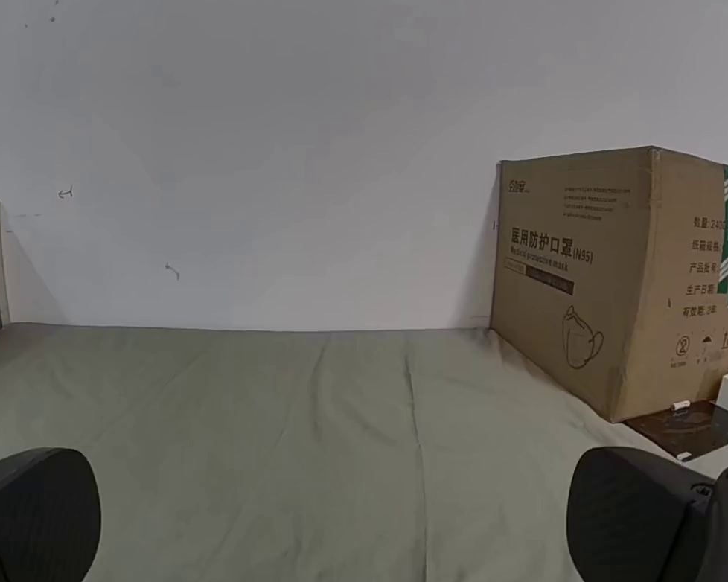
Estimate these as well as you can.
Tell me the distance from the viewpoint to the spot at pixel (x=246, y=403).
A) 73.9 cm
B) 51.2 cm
A

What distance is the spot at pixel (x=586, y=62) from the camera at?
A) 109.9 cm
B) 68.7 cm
A

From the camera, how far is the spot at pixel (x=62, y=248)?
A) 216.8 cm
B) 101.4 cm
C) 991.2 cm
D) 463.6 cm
B

